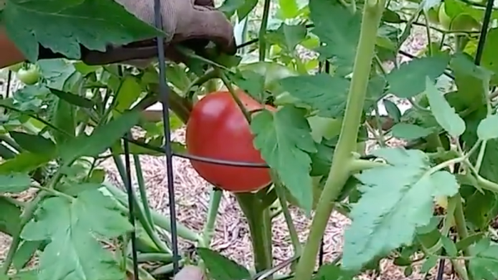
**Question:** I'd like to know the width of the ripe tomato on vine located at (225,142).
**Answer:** ~8.4 cm

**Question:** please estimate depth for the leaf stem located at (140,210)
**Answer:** ~104.5 cm

